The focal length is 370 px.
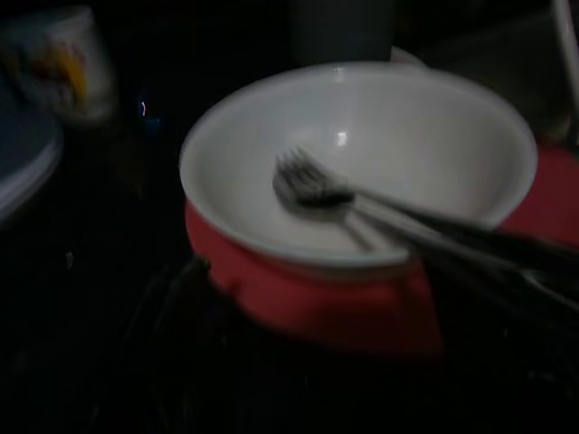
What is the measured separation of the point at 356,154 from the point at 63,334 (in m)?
0.185

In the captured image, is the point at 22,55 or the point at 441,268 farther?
the point at 22,55

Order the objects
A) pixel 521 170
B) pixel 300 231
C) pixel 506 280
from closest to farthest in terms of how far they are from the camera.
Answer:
pixel 506 280 → pixel 521 170 → pixel 300 231

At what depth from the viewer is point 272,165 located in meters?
0.217

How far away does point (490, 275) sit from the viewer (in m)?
0.077

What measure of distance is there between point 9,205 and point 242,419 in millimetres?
220

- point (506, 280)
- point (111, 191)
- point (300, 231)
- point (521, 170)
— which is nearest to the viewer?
point (506, 280)

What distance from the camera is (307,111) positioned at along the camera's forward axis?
0.227 metres

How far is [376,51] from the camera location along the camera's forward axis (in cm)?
37.2

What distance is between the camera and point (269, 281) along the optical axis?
0.161m

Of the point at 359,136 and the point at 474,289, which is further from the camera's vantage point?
the point at 359,136

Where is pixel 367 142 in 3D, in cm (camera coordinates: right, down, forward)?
(4.3, -4.4, 22.2)

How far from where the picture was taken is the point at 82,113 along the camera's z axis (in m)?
0.330

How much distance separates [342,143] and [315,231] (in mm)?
67

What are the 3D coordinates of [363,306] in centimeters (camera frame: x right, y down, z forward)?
(2.7, 3.6, 14.9)

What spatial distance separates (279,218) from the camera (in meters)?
0.196

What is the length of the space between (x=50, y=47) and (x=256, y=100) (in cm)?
20.1

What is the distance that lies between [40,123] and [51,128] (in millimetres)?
14

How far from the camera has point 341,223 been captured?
189 millimetres

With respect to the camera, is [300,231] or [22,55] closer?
[300,231]

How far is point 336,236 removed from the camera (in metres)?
0.184

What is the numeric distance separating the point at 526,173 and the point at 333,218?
88 millimetres

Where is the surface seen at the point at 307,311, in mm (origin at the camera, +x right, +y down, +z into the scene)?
(4, 39, 150)
